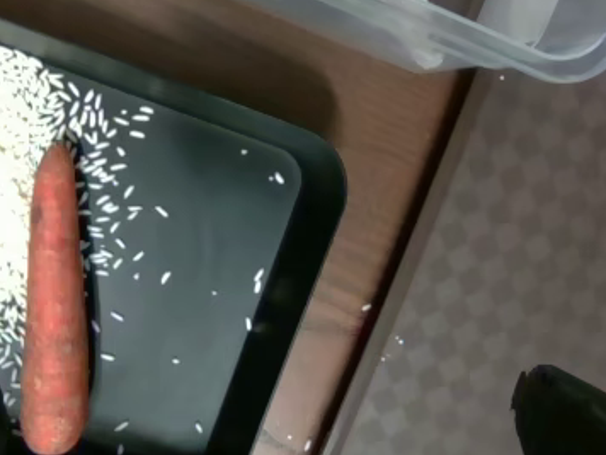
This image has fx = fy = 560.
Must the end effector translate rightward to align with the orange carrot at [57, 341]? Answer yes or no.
no
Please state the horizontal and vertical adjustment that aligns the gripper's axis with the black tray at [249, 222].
0.3 centimeters to the left; 4.8 centimeters down
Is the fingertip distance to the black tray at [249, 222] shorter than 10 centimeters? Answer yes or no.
no
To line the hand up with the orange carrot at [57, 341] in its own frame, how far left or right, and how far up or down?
8.2 centimeters to the left; 7.9 centimeters down
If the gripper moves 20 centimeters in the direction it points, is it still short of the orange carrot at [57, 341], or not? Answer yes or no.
no
